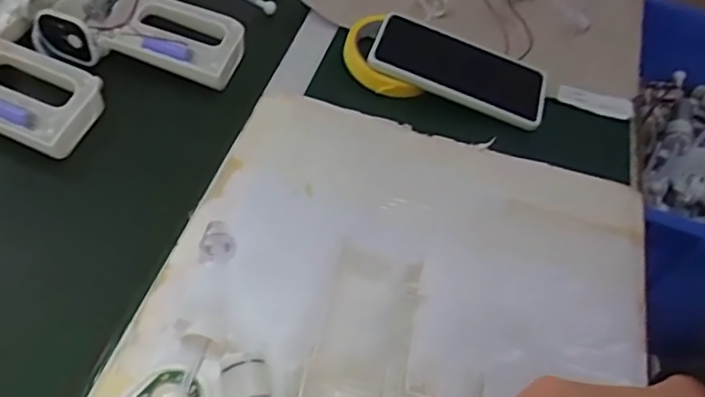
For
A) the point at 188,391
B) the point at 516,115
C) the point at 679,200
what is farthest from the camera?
the point at 679,200

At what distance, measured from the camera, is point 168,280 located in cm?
41.0

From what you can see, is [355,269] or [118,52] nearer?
[355,269]

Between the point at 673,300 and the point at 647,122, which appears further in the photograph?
the point at 647,122

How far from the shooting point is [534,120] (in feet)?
1.783

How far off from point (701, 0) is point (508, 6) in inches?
19.25

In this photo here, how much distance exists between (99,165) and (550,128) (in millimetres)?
408

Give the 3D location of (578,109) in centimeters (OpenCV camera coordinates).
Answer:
(21.4, -8.4, 57.1)

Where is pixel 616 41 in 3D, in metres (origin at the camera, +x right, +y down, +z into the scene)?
(0.396, -0.235, 0.902)

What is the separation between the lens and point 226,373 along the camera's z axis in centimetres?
35.4

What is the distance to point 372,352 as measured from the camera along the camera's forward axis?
0.387 meters

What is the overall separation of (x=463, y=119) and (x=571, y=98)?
11.5 cm

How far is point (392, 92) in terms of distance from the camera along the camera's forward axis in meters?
0.559

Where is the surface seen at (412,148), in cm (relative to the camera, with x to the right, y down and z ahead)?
(5.3, -4.3, 52.2)

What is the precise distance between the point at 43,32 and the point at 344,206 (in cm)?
34.2

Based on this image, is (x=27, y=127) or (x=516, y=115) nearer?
(x=27, y=127)

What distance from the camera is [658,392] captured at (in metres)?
0.304

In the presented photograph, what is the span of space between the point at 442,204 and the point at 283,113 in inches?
6.47

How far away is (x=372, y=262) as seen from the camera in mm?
439

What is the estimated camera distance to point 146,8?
2.035ft

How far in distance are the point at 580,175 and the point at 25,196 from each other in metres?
0.471

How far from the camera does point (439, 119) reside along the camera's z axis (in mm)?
539

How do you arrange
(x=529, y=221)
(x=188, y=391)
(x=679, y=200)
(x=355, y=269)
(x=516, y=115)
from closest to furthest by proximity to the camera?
(x=188, y=391) → (x=355, y=269) → (x=529, y=221) → (x=516, y=115) → (x=679, y=200)
